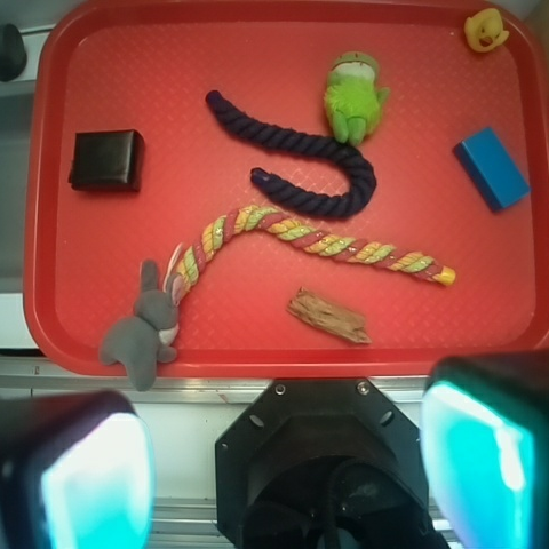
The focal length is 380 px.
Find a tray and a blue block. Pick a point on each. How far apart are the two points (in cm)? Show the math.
Tray: pixel (148, 70), depth ≈ 28.7 cm
Blue block: pixel (490, 168), depth ≈ 28.0 cm
Offset across the image ≈ 27.6 cm
Depth offset = 28.7 - 28.0 = 0.7 cm
Straight-line distance = sqrt(offset across the image^2 + depth offset^2) = sqrt(27.6^2 + 0.7^2) = 27.6 cm
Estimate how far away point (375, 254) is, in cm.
27.5
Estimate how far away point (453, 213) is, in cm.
29.0
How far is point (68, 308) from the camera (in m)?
0.275
